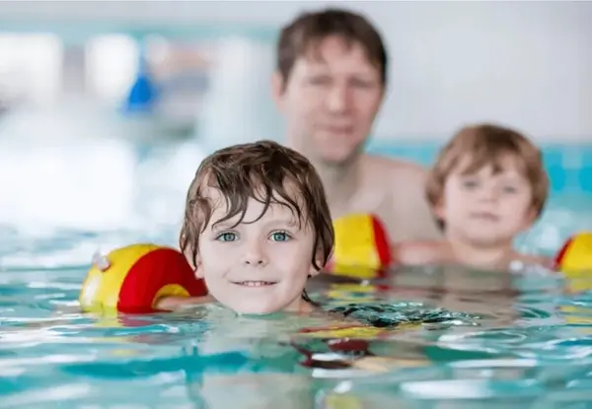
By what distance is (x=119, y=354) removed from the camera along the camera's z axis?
1.88m

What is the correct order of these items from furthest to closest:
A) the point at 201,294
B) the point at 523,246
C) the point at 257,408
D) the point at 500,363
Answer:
the point at 523,246 > the point at 201,294 > the point at 500,363 > the point at 257,408

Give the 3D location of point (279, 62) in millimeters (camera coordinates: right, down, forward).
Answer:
(-57, -494, 3695)

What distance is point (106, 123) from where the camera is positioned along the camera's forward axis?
8898 mm

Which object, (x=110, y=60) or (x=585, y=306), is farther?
(x=110, y=60)

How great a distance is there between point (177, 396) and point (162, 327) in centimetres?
52

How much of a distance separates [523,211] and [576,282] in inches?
12.3

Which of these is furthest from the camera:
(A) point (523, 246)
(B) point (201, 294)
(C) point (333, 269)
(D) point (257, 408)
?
(A) point (523, 246)

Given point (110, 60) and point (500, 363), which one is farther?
point (110, 60)

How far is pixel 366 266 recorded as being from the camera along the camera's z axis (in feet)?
10.1

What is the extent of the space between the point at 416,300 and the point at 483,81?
513 cm

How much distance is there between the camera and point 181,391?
1637mm

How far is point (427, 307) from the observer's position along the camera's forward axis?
2.38 meters

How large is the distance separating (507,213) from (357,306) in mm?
878

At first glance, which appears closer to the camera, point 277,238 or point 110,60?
point 277,238

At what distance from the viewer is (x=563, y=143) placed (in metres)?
7.26

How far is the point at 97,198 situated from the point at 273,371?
4884 mm

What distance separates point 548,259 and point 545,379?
5.10ft

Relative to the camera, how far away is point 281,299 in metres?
2.04

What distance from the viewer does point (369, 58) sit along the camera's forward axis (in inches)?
140

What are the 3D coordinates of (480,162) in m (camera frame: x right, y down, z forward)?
(0.53, -0.12, 3.08)

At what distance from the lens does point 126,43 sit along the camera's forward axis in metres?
8.88

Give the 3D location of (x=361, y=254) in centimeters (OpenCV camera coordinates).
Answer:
(19, 15, 307)
